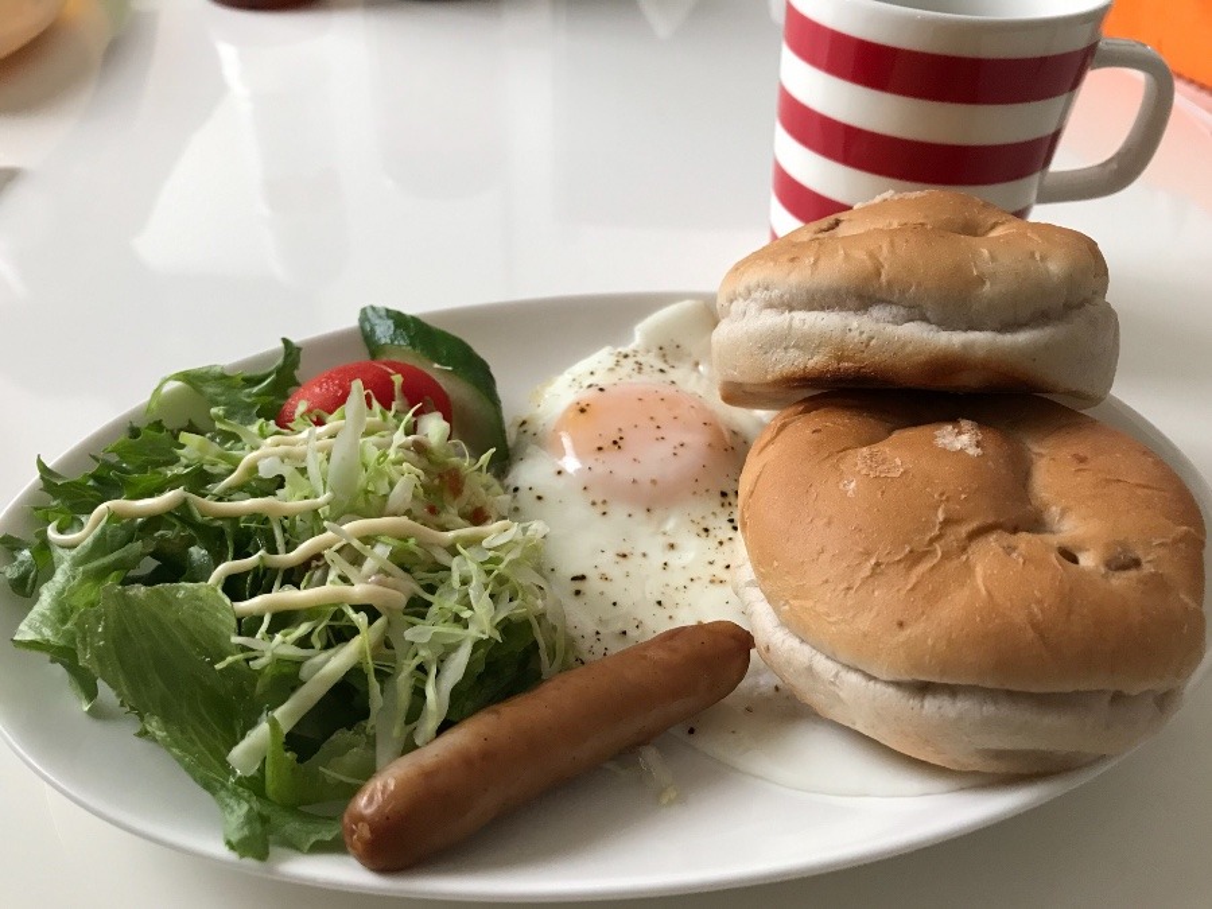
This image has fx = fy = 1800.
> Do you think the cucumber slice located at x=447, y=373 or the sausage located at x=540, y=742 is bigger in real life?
The sausage
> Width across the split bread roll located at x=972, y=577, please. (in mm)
91 mm
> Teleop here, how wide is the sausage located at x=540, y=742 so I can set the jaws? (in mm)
17 mm
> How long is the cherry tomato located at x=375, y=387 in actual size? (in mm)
36 mm
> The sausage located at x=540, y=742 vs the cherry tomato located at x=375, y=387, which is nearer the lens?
The sausage
